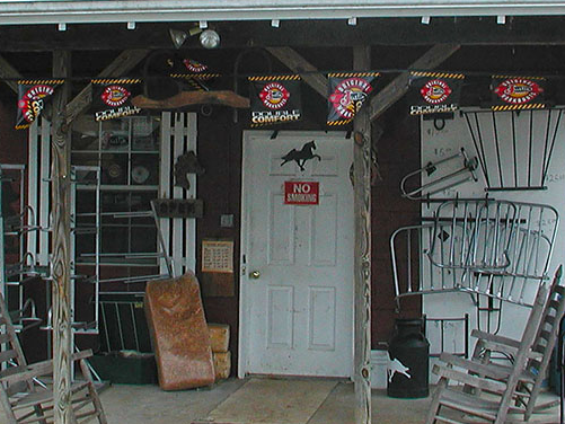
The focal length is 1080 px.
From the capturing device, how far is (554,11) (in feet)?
19.5

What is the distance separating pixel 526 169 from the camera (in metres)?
9.25

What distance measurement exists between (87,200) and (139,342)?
1367mm

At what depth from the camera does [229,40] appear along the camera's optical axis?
653 centimetres

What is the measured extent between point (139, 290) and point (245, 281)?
3.16ft

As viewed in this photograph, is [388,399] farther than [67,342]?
Yes

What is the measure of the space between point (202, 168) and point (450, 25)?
3.80 m

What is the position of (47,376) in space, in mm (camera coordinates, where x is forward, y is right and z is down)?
(7931, -1720, 1201)

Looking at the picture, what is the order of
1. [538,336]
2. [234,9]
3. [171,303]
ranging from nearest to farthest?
[234,9] → [538,336] → [171,303]

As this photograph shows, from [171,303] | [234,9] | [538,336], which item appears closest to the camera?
[234,9]

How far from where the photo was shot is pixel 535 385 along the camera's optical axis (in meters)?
7.42

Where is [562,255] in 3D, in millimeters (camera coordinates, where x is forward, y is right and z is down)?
(9196, 2376, 367)

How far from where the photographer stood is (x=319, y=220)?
962 centimetres

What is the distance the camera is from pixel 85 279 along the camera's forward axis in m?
9.65

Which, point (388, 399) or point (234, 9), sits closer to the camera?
point (234, 9)

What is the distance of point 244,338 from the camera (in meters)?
9.65

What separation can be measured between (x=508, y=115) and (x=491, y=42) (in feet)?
10.1

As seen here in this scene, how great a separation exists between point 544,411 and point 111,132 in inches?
175

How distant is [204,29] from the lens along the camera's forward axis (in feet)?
20.9

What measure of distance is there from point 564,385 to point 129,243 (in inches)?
166

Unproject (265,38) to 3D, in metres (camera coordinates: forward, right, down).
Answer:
(6.49, -0.10, -1.05)

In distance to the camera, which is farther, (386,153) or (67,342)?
(386,153)

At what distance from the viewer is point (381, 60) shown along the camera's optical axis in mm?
8691
